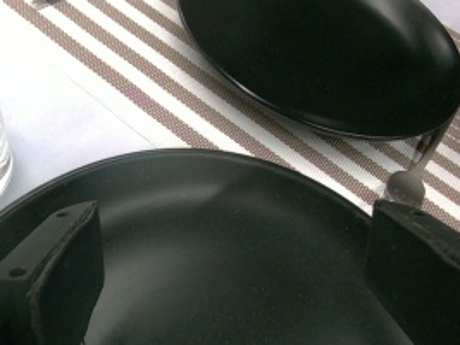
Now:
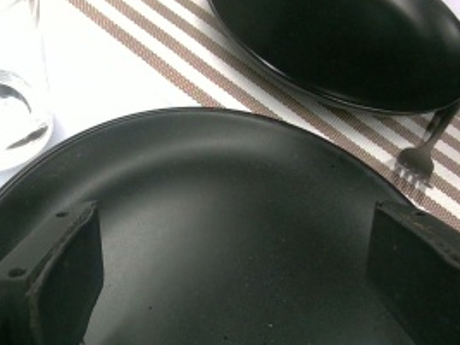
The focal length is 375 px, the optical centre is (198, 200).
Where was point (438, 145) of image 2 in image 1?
[429, 166]
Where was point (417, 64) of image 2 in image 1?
[405, 78]
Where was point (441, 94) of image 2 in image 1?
[433, 113]
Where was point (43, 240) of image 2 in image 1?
on the gripper
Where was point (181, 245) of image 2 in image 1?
[155, 307]
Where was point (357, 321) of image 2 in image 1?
out of view
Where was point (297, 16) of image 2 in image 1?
[278, 30]
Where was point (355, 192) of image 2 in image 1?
[344, 235]
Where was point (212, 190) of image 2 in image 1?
[189, 240]
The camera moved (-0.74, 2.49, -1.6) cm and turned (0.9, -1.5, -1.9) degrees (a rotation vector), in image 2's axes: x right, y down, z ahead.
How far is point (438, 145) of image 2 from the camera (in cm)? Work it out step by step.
In image 1: (429, 166)
Lens distortion: small
Corrected for the turn = (429, 166) rotated by (-0.9, 1.5, 1.9) degrees = (443, 179)
Shift in y = 179 - 145 = 34 px
Pixels from centre = 179 - 200 = -21 px
Depth = (focal length × move down - pixels from centre × move ahead) / shift = (375 × 2.49 - (-21) × (-1.6)) / 34 = (933.75 - 33.6) / 34 = 900.15 / 34 = 26.5 cm
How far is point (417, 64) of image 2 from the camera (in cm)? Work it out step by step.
In image 1: (405, 78)
Lens distortion: small
Corrected for the turn = (405, 78) rotated by (-0.9, 1.5, 1.9) degrees = (421, 90)
Shift in y = 90 - 64 = 26 px
Pixels from centre = 90 - 200 = -110 px
Depth = (focal length × move down - pixels from centre × move ahead) / shift = (375 × 2.49 - (-110) × (-1.6)) / 26 = (933.75 - 176) / 26 = 757.75 / 26 = 29.1 cm
